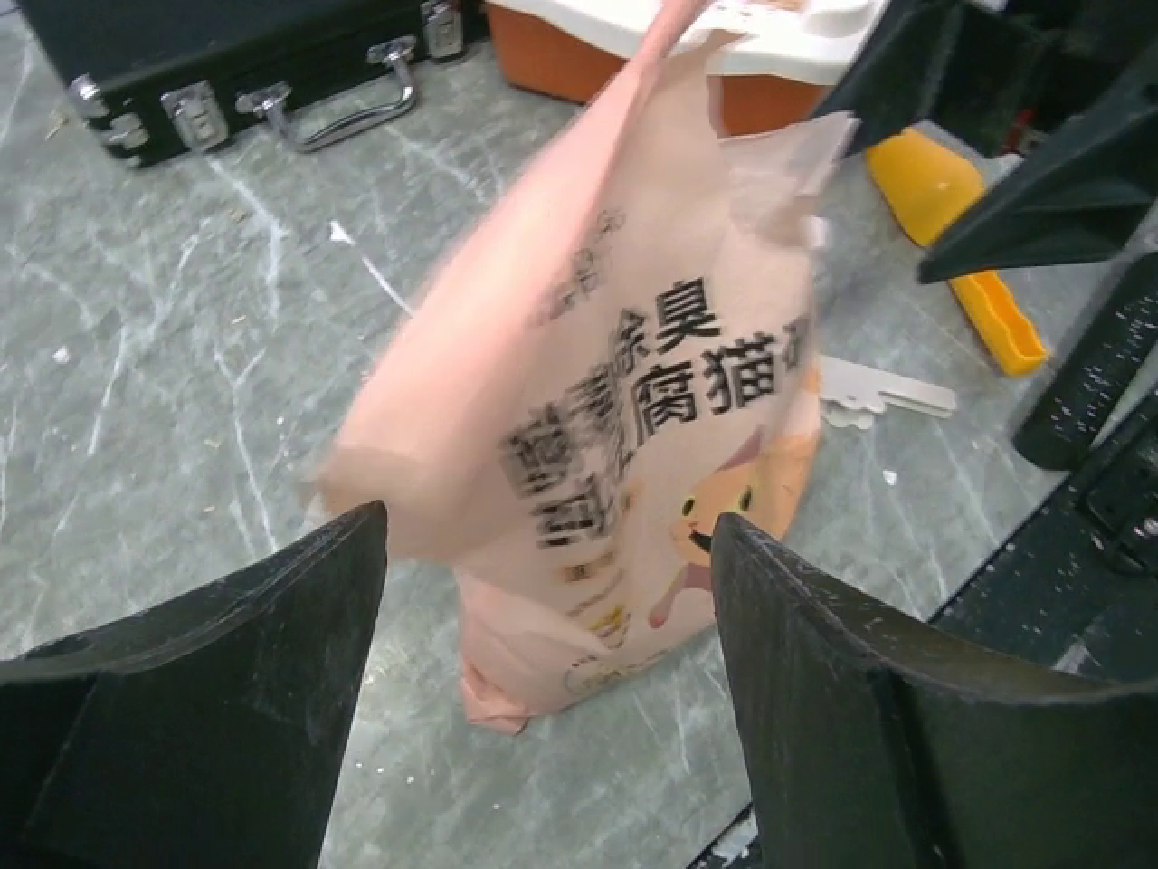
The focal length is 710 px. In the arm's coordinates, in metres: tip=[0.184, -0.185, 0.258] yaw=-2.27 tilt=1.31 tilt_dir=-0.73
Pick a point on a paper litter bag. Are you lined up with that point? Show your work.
Paper litter bag: at (597, 384)
Going straight down, the gripper lands at: (517, 636)
Offset right in the picture ≈ 0.015 m
Offset up in the picture ≈ 0.053 m
Picture right, in the arm's axes = (cos(yaw), sin(yaw)) = (cos(-2.27), sin(-2.27)) = (-0.644, -0.765)
Picture up, in the arm's axes = (-sin(yaw), cos(yaw)) = (0.765, -0.644)
Move = offset right × picture right + offset up × picture up = 0.015 × (-0.644, -0.765) + 0.053 × (0.765, -0.644) = (0.031, -0.046) m
Goal = tip + move = (0.184, -0.185) + (0.031, -0.046) = (0.215, -0.231) m
Distance to move = √(0.031² + (-0.046)²) = 0.055 m
Lined up (within 0.02 m)? 0.055 ≥ 0.02, so no
